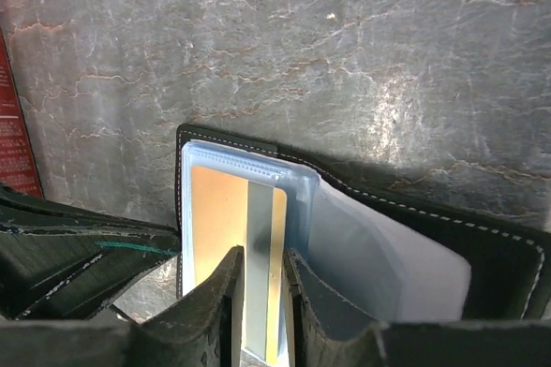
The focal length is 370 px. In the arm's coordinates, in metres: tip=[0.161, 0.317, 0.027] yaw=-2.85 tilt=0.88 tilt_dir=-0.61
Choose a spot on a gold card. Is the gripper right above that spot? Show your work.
Gold card: pixel (236, 211)
Where the gripper would land: (267, 253)
Error right in the picture ≈ -0.016 m
Error up in the picture ≈ 0.016 m
Picture right, in the arm's axes = (cos(yaw), sin(yaw)) = (cos(-2.85), sin(-2.85)) = (-0.958, -0.287)
Picture up, in the arm's axes = (-sin(yaw), cos(yaw)) = (0.287, -0.958)
Move = error right × picture right + error up × picture up = -0.016 × (-0.958, -0.287) + 0.016 × (0.287, -0.958) = (0.020, -0.011) m
Goal = tip + move = (0.161, 0.317) + (0.020, -0.011) = (0.181, 0.306) m
Length of the move = √(0.020² + (-0.011)²) = 0.023 m
Lined up (within 0.02 m)? 0.023 ≥ 0.02, so no
